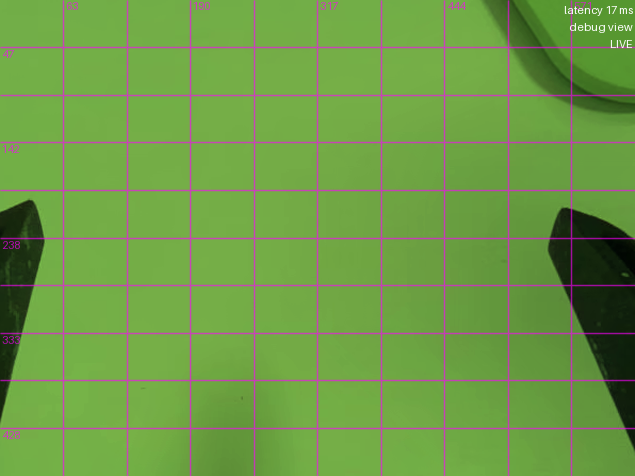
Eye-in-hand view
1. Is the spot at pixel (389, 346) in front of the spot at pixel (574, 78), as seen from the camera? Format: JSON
{"value": true}
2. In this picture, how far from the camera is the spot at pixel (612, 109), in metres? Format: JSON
{"value_m": 0.307}
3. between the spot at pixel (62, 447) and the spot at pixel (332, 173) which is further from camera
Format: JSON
{"value": "spot at pixel (332, 173)"}
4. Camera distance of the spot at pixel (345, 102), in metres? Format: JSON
{"value_m": 0.302}
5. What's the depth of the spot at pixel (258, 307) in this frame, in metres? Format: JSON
{"value_m": 0.245}
